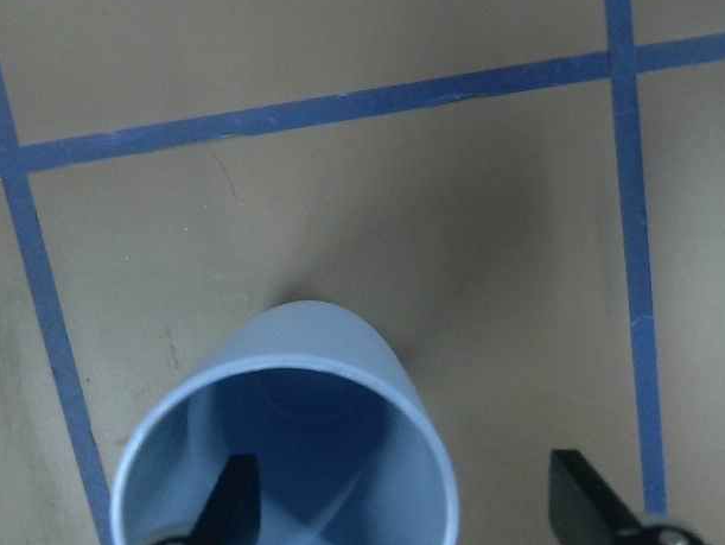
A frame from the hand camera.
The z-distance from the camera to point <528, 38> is 8.1 inches.
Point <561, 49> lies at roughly 8.1 inches from the camera.
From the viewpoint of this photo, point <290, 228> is 8.5 inches away.
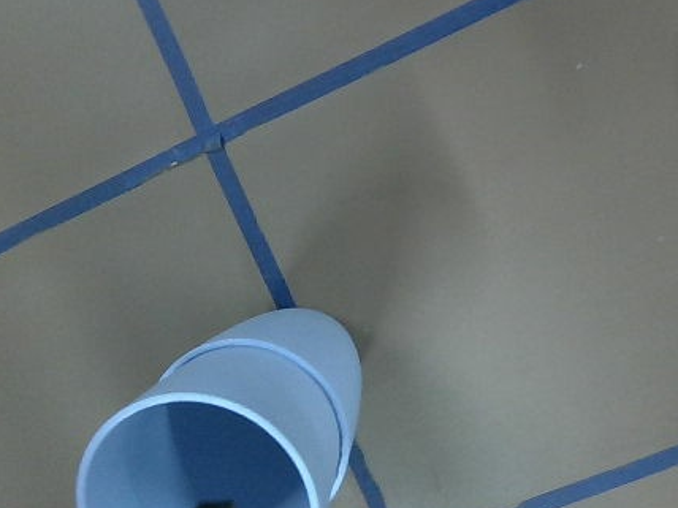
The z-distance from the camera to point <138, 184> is 15.0 inches.
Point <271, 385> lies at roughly 10.0 inches from the camera.
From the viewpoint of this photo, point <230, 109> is 14.5 inches away.
